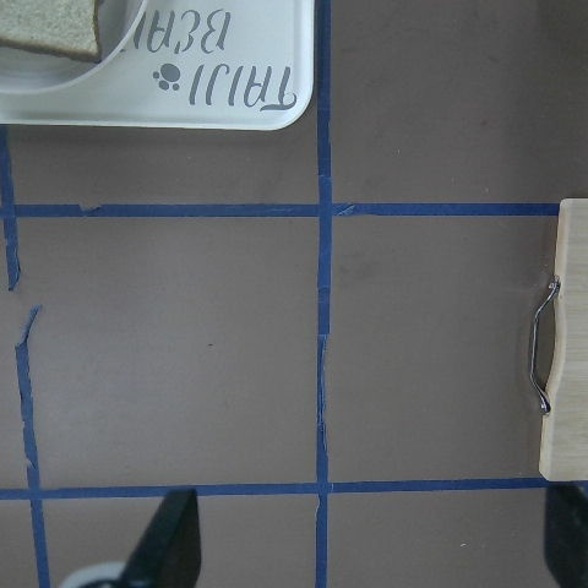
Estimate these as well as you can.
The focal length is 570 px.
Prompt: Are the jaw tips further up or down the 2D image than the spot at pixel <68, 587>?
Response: Up.

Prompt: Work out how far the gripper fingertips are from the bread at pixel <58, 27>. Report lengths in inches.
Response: Roughly 14.6in.

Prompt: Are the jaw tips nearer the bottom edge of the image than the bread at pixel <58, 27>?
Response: Yes.

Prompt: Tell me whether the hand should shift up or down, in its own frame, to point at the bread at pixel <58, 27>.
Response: Up.

